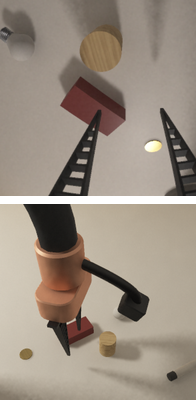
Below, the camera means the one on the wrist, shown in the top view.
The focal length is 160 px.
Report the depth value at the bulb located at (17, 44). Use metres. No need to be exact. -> 0.14 metres.
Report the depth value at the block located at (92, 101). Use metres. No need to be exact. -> 0.16 metres.
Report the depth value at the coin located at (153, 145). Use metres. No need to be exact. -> 0.21 metres.
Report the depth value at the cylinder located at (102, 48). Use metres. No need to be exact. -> 0.11 metres.
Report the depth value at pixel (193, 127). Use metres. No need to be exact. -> 0.19 metres.
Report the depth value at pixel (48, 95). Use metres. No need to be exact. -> 0.19 metres.
